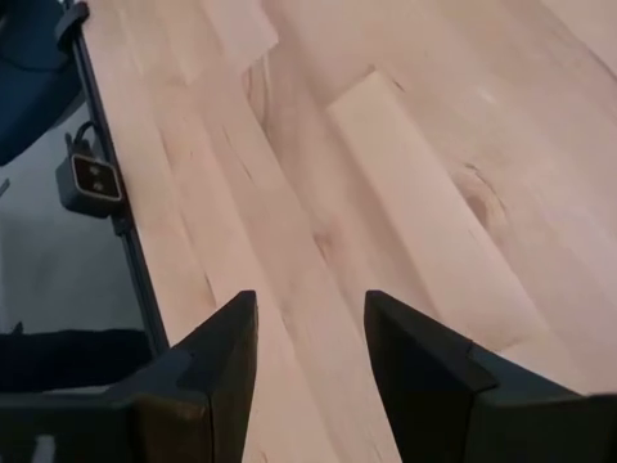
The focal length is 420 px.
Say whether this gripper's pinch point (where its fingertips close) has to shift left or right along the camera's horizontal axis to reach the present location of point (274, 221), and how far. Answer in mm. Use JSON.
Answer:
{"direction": "left", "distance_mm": 27}

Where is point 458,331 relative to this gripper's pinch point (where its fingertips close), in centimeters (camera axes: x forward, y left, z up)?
(12.3, -7.9, -3.5)

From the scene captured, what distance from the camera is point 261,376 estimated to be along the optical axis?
11.06 inches

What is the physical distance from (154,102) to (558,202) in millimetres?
338

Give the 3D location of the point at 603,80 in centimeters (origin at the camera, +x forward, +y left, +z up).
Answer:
(22.5, -15.2, 7.8)

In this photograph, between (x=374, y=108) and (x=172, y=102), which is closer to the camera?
(x=374, y=108)

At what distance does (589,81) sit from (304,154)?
0.168 meters

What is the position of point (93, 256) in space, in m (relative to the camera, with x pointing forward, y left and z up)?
(1.618, 0.876, -0.101)

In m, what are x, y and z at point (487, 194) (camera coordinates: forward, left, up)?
(0.239, -0.099, 0.020)

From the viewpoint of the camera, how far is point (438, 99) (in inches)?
10.31

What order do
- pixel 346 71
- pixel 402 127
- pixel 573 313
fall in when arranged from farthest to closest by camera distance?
pixel 346 71 → pixel 402 127 → pixel 573 313

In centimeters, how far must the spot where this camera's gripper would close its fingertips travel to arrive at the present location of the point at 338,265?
16.3

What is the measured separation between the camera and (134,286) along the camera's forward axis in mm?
355

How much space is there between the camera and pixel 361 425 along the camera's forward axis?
245 mm

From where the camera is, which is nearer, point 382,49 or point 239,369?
point 239,369

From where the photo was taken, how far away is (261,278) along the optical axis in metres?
0.296

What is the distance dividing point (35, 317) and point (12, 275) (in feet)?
1.007

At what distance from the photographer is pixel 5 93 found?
110.0 centimetres

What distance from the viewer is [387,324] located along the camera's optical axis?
0.092 m

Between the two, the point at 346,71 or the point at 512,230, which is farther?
the point at 346,71

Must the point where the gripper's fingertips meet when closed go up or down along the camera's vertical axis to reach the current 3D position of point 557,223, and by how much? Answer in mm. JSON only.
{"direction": "up", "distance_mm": 24}

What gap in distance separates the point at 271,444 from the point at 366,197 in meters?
0.172

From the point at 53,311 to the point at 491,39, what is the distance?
1.913 metres

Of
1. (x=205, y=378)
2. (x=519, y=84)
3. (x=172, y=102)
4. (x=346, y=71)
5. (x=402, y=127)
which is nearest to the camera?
(x=205, y=378)

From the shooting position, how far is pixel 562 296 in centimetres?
21.4

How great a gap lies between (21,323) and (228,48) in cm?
196.3

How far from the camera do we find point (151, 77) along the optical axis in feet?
1.298
